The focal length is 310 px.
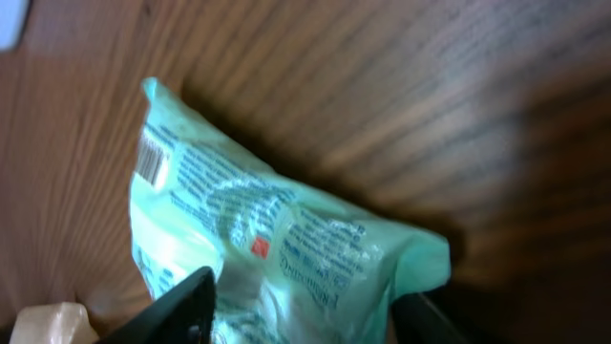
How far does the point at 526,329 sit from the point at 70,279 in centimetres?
36.3

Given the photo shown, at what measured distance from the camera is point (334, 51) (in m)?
0.098

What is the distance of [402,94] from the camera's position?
89mm

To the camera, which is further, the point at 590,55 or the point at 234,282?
the point at 234,282

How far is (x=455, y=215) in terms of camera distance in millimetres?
87

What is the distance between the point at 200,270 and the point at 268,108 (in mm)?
62

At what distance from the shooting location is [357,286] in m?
0.080

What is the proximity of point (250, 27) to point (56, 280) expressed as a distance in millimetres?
360

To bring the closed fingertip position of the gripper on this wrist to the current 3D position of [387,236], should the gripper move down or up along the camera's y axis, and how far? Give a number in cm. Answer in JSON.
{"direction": "up", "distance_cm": 1.8}

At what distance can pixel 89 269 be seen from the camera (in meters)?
0.261

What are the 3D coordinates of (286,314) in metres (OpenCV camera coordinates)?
(-0.004, 0.041, 0.087)

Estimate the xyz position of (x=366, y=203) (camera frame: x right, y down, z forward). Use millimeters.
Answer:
(21, 11, 102)

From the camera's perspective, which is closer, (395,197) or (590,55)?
(590,55)

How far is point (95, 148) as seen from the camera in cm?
20.9

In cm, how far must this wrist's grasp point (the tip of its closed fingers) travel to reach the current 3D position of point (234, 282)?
2.1

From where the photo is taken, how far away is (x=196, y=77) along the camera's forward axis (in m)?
0.137

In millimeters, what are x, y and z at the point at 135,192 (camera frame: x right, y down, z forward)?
(-66, 9, 121)

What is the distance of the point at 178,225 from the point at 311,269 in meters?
0.052

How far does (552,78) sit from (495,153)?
0.020 m

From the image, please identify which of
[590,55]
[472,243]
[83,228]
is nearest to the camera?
[590,55]

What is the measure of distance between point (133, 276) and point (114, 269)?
2.8 cm

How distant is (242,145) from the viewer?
12.9 cm

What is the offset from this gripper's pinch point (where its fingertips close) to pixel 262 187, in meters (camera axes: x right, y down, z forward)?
(-0.012, -0.029, 0.002)

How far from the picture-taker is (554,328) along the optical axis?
7.9cm

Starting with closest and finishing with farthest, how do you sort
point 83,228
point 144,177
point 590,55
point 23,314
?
1. point 590,55
2. point 144,177
3. point 83,228
4. point 23,314

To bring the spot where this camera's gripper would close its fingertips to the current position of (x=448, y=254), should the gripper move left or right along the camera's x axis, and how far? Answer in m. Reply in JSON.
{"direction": "right", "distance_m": 0.039}

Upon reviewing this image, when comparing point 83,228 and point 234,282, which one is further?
point 83,228
